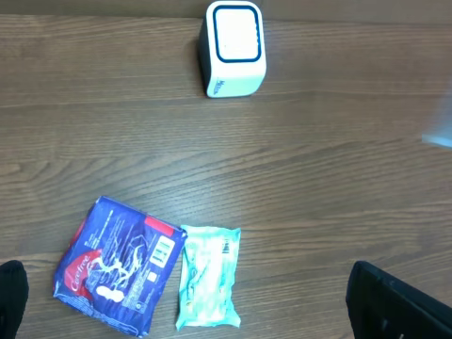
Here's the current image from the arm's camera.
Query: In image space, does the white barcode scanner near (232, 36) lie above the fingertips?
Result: Yes
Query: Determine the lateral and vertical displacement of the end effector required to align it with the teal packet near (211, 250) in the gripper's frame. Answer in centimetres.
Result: Right: 4 centimetres, down: 20 centimetres
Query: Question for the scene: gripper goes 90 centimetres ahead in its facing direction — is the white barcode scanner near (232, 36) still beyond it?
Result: No
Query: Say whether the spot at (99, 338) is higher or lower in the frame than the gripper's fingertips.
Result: Lower
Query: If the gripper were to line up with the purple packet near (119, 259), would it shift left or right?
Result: Left
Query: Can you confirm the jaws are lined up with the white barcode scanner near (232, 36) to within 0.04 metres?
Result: No
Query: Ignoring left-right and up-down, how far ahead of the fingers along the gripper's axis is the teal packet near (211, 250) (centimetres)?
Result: 24 centimetres
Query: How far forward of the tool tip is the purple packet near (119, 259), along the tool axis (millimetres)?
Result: 194 millimetres
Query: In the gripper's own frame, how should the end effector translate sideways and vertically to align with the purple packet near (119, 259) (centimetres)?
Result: Left: 7 centimetres, down: 17 centimetres
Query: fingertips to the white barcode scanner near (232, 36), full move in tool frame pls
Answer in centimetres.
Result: Right: 7 centimetres, up: 5 centimetres, forward: 42 centimetres
